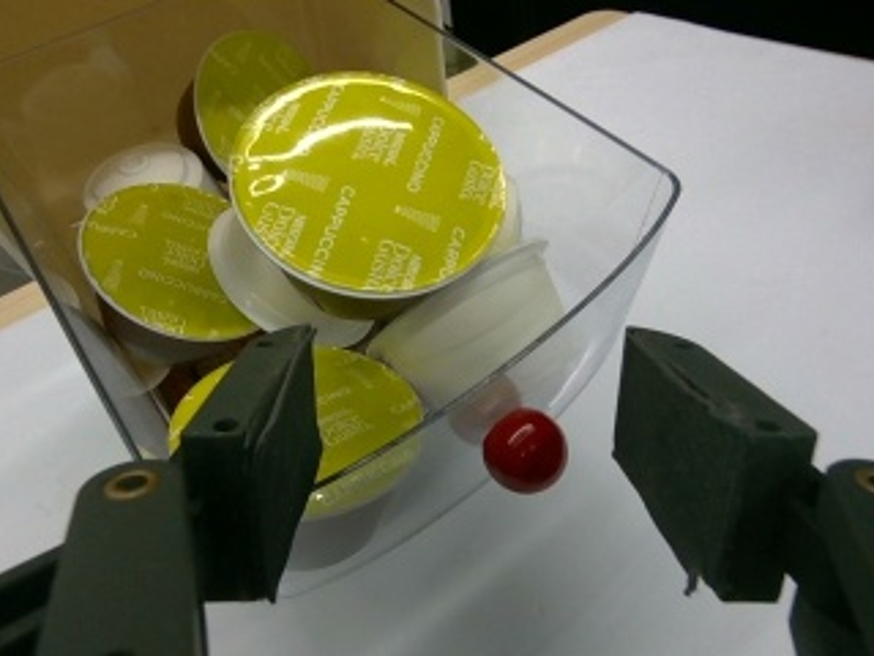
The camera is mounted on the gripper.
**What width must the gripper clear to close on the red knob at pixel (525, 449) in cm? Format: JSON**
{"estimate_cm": 1.6}

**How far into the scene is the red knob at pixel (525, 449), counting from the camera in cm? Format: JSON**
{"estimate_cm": 11.5}

